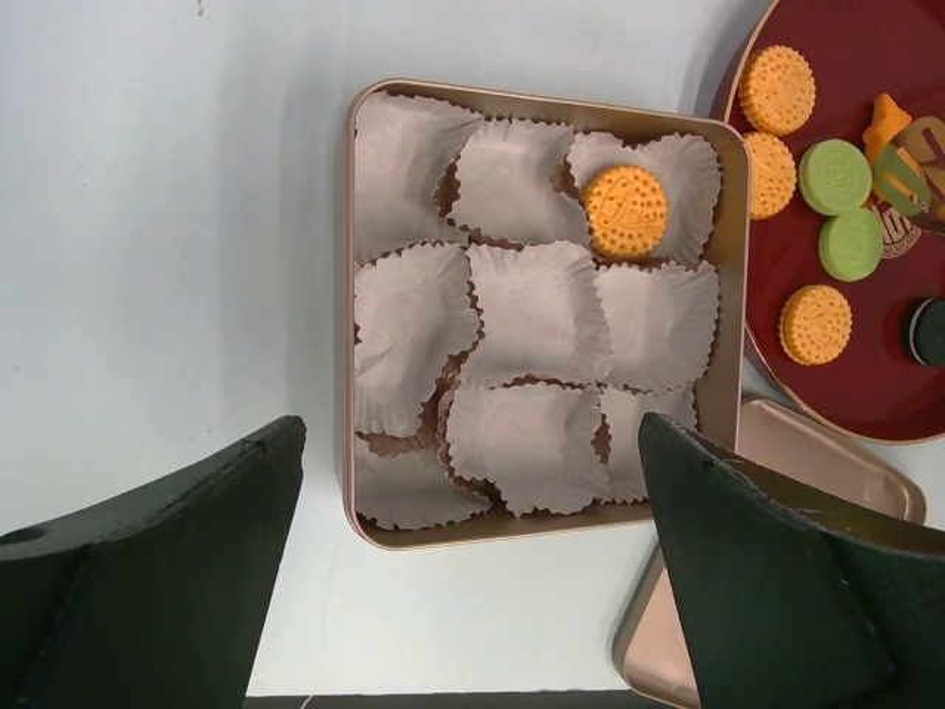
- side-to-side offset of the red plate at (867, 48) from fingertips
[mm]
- right: 237 mm
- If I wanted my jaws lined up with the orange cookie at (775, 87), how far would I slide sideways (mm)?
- right: 166 mm
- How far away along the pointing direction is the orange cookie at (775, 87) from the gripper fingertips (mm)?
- 232 mm
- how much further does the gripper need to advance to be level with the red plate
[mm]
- 280 mm
